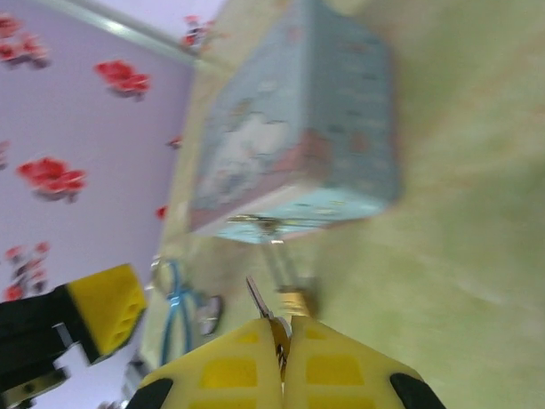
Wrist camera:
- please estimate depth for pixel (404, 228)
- 198 millimeters.
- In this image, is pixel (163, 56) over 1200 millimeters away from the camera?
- No.
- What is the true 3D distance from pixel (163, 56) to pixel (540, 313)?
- I'd say 908 millimeters.
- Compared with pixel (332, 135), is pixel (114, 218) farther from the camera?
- Yes.
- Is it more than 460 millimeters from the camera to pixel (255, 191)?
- No.
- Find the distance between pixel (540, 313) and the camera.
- About 133 millimeters from the camera.
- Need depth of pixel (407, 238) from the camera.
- Close to 195 millimeters.
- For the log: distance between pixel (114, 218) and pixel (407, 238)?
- I'd say 689 millimeters.
